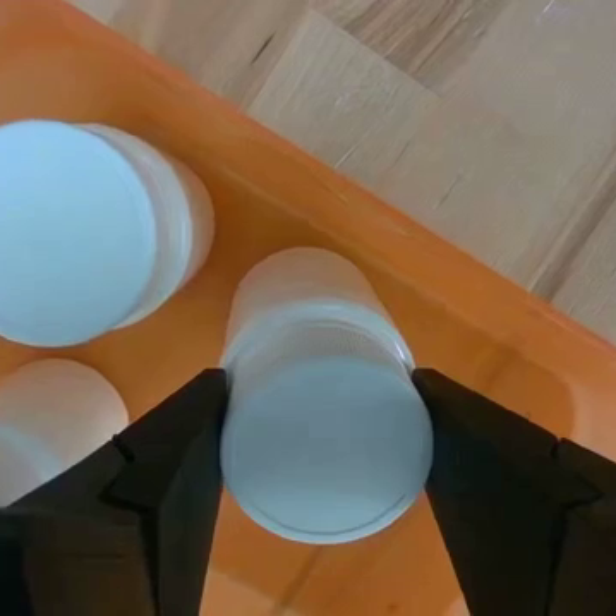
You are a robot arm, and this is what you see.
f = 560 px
Question: Measure the sideways offset of the white bottle at 323,426 from the jaws. Answer in cm.
Answer: Left by 0.3 centimeters.

